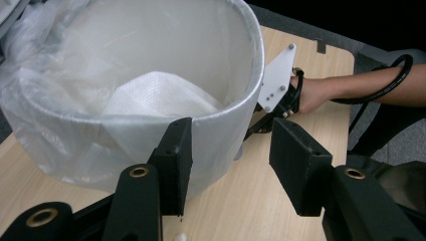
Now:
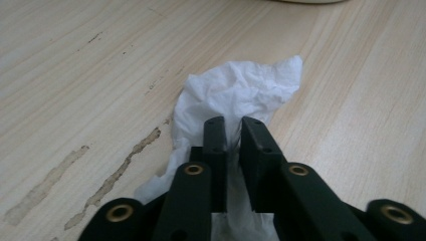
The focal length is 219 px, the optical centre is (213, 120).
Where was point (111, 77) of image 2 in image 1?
out of view
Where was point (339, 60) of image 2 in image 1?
[211, 215]
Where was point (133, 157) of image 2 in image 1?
out of view
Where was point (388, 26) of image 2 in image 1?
[231, 188]
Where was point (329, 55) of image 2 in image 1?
[207, 213]
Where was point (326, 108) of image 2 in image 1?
out of view
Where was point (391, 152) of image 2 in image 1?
out of view
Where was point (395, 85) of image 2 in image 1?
[232, 222]
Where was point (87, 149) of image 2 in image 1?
out of view
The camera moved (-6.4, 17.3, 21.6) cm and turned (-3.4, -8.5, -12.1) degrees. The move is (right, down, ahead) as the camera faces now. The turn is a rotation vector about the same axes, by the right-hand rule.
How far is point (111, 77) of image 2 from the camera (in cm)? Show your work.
In image 1: out of view, so can't triangulate
Depth ≈ 13.3 cm
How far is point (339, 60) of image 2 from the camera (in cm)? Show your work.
In image 1: (211, 215)
Lens distortion: small
With the camera's turn undone = (211, 215) rotated by (3.4, 8.5, 12.1) degrees = (225, 201)
Parallax in y = 201 − 60 = 141 px
Pixels from centre = 201 − 120 = 81 px
Depth = (focal length × move down − pixels from centre × move ahead) / parallax = (219 × 17.3 − 81 × 21.6) / 141 = (3788.7 − 1749.6) / 141 = 2039.1 / 141 = 14.5 cm
